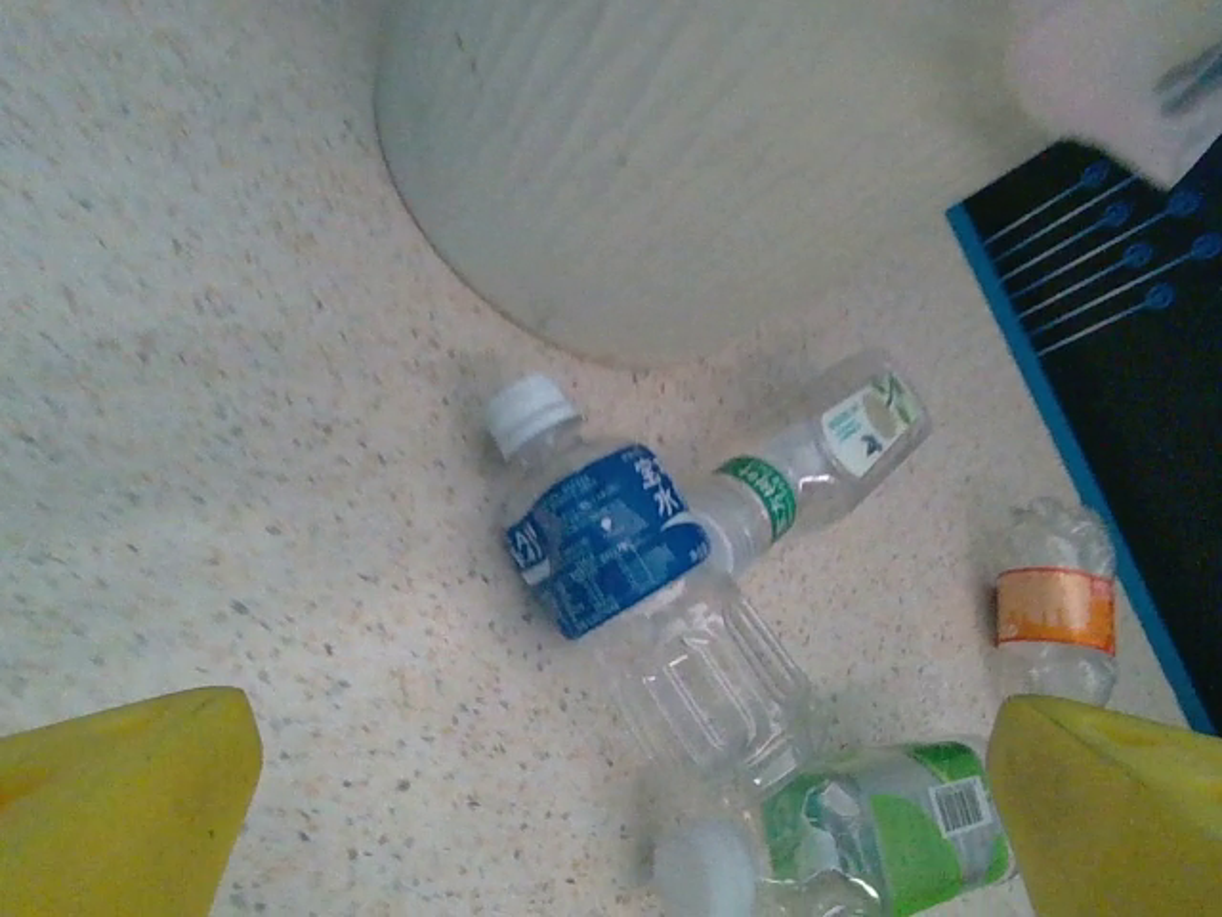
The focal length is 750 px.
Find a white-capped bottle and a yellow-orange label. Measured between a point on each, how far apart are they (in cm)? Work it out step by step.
White-capped bottle: at (799, 472), depth ≈ 31.0 cm
Yellow-orange label: at (1058, 606), depth ≈ 39.9 cm
Offset in the image plane ≈ 18.0 cm
Depth offset = 39.9 - 31.0 = 8.9 cm
Total distance = √(offset in the image plane² + depth offset²) = √(18.0² + 8.9²) = 20.1 cm
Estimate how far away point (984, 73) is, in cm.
18.4
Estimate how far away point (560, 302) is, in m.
0.300
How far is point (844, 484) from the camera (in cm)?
31.7
